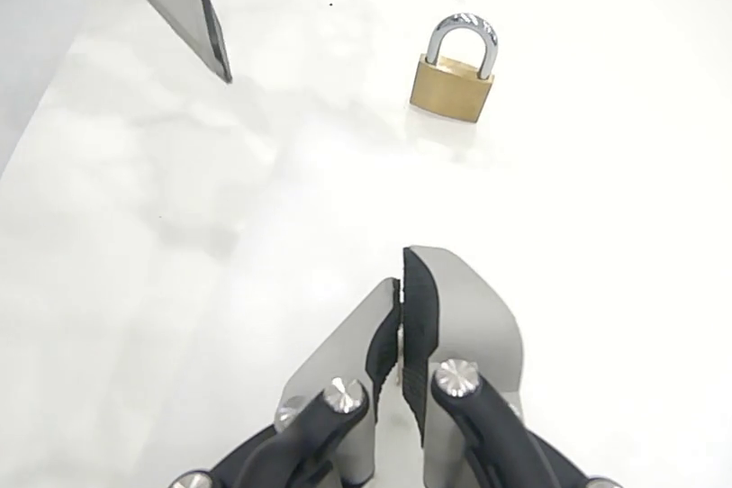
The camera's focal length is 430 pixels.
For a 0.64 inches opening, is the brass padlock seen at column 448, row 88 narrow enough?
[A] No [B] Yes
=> A
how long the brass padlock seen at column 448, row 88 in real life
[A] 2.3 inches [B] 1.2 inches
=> A
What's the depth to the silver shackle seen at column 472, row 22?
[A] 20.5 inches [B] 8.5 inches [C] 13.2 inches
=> B
